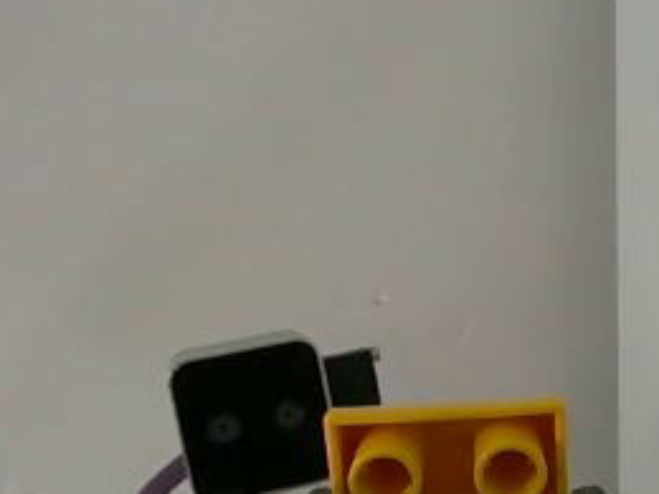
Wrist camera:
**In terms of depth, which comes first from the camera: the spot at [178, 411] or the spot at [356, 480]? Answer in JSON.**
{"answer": "spot at [356, 480]"}

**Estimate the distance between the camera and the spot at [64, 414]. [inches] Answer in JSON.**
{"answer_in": 29.2}

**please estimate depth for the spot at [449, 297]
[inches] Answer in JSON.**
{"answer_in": 29.4}

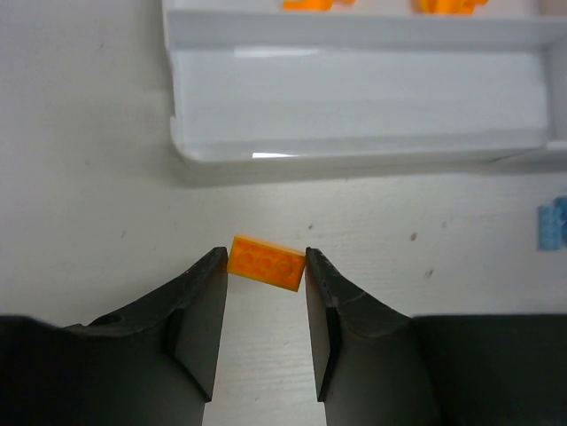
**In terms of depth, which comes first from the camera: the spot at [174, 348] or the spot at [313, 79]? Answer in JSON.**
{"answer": "spot at [174, 348]"}

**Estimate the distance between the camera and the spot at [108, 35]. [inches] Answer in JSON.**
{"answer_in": 7.8}

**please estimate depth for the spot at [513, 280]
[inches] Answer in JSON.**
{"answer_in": 9.5}

